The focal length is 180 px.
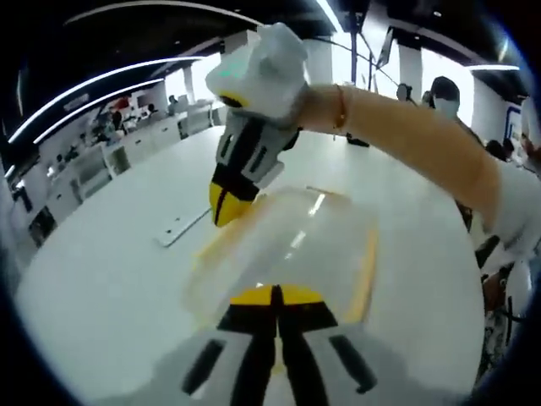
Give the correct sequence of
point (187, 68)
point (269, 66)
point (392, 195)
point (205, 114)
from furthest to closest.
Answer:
1. point (187, 68)
2. point (205, 114)
3. point (392, 195)
4. point (269, 66)

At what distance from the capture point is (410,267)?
0.651 ft

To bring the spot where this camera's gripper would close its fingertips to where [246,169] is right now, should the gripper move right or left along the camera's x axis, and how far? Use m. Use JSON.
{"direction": "left", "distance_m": 0.025}

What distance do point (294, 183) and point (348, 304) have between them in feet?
0.929

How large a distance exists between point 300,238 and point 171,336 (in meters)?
0.236

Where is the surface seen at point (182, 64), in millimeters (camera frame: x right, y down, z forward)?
(-2987, -4475, 3886)

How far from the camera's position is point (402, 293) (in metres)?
0.169

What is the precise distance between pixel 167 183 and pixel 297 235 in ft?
1.302

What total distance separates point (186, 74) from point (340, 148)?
20.045ft

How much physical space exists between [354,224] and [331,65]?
15.656ft

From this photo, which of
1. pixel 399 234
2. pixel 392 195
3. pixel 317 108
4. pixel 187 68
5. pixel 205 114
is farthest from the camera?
pixel 187 68

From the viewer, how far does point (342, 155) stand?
535mm

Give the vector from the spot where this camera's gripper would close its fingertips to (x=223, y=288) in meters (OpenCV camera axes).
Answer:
(-0.063, 0.060, 0.082)

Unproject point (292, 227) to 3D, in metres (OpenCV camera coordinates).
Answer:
(0.029, 0.040, 0.292)

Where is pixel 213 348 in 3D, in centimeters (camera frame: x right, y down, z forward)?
(-2.2, 5.2, 4.4)

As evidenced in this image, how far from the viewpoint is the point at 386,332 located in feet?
0.439

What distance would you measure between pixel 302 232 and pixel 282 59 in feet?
0.790

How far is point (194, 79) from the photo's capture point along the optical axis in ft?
13.853

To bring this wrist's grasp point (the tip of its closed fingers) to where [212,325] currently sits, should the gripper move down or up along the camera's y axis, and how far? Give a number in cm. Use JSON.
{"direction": "down", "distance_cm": 9.2}

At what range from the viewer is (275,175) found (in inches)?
6.79

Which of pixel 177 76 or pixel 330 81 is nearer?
pixel 330 81

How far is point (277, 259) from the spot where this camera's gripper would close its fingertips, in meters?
0.122

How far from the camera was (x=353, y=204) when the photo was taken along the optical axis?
1.084 feet

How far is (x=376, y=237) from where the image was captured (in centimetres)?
25.7

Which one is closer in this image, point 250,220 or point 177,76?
point 250,220

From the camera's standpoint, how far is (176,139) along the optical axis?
1.974m
